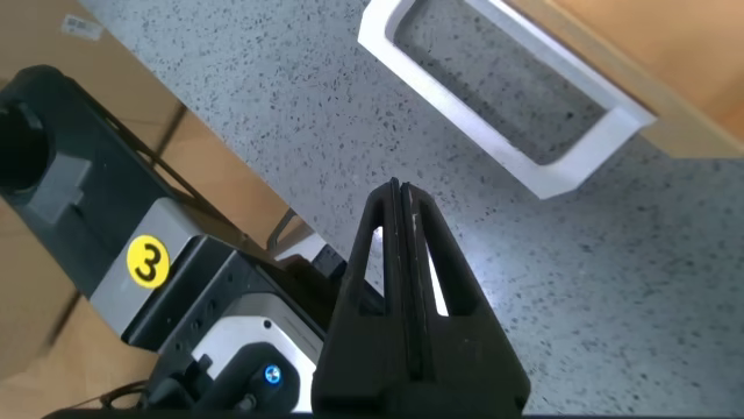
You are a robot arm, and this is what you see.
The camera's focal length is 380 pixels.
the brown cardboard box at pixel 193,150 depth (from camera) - 1.191 m
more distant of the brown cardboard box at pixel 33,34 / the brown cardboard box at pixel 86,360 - The brown cardboard box at pixel 86,360
